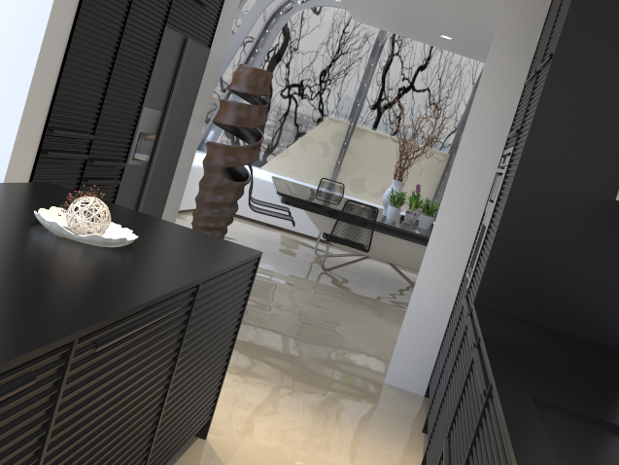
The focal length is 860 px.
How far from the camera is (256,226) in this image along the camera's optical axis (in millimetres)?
11821

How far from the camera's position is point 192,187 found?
10809 mm

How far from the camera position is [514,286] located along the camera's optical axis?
13.4 ft

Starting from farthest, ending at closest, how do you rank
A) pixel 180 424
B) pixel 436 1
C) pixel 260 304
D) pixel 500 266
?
pixel 436 1, pixel 260 304, pixel 500 266, pixel 180 424

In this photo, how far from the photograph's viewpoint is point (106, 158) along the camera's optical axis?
5435mm

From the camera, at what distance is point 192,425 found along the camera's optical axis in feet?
11.2

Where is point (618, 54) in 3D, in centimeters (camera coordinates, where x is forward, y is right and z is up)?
(393, 143, 82)

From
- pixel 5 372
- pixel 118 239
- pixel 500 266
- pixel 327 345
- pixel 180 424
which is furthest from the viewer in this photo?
pixel 327 345

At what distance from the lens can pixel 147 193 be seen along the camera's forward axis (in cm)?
632

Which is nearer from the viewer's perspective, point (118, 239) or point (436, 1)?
point (118, 239)

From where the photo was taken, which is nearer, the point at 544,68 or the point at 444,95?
the point at 544,68

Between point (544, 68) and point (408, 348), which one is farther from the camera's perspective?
point (408, 348)

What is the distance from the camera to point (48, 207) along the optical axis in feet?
10.4

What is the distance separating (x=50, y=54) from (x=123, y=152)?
4.54 ft

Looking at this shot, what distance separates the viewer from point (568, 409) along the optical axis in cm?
249

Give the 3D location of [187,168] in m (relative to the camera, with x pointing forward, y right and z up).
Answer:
(7.10, -1.01, 0.52)

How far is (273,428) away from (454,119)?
8.73 meters

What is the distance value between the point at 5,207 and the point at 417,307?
10.5ft

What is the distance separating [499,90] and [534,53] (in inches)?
12.4

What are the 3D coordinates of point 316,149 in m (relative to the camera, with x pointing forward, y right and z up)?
(12.36, 0.10, 1.19)

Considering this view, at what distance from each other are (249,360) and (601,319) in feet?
6.95

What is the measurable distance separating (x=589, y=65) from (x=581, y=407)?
6.45ft

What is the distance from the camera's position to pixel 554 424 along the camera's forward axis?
2324mm
